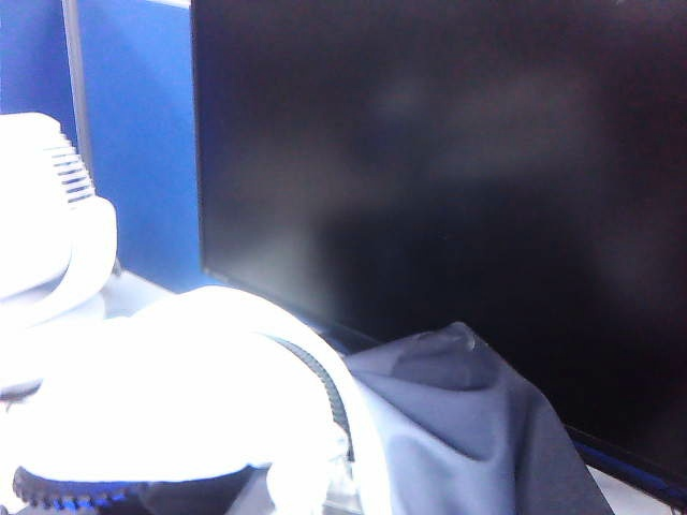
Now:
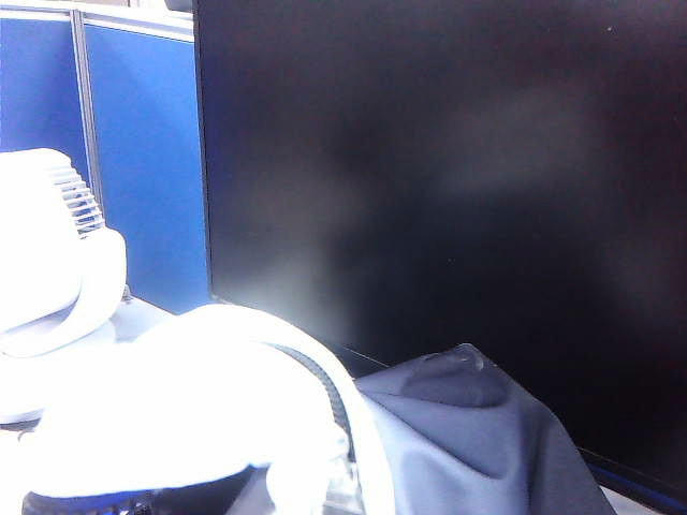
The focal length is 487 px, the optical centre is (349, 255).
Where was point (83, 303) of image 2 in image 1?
[71, 274]
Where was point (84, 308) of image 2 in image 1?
[73, 280]
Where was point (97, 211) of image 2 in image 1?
[87, 179]
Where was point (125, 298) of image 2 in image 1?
[115, 271]
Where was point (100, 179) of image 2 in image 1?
[89, 145]
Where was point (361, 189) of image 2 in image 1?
[357, 169]
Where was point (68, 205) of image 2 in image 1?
[58, 172]
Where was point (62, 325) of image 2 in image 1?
[51, 297]
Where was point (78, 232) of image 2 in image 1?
[68, 201]
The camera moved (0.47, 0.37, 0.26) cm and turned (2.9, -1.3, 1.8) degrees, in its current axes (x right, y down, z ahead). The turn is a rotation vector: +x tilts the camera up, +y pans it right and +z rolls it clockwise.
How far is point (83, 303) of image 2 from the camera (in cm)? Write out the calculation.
Same point in image 1: (71, 274)
Lens distortion: small
Without the rotation = (71, 274) rotated by (-2.9, 1.3, -1.8) degrees = (86, 307)
Parallax in y = 307 - 303 = 4 px, too small to triangulate
Depth ~ 56.8 cm
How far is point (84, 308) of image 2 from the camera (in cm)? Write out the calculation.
Same point in image 1: (73, 280)
Lens distortion: small
Without the rotation = (73, 280) rotated by (-2.9, 1.3, -1.8) degrees = (88, 313)
Parallax in y = 313 - 308 = 5 px, too small to triangulate
Depth ~ 57.0 cm
